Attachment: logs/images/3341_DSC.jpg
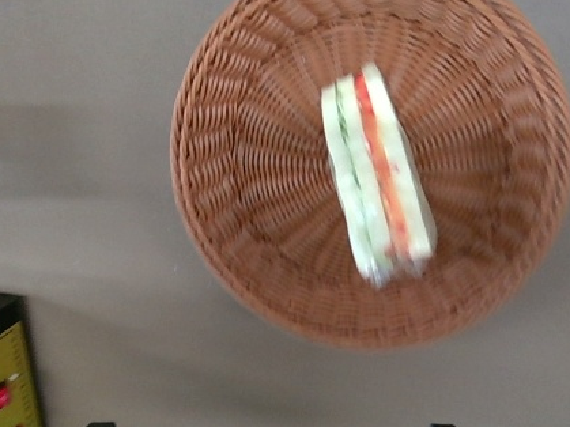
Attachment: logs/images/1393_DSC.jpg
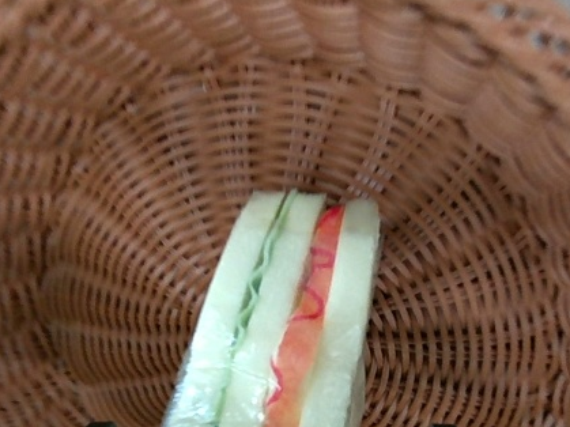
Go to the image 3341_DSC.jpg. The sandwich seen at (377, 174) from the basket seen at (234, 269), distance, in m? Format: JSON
{"answer_m": 0.157}
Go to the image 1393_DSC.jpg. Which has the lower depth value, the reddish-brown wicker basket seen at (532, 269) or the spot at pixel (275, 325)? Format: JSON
{"answer": "spot at pixel (275, 325)"}
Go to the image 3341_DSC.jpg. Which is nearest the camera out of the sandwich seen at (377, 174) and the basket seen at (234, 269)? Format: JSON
{"answer": "sandwich"}
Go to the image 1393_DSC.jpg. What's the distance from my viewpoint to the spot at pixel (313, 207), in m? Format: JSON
{"answer_m": 0.175}
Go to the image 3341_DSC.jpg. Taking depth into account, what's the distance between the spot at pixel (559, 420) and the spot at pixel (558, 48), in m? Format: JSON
{"answer_m": 0.331}
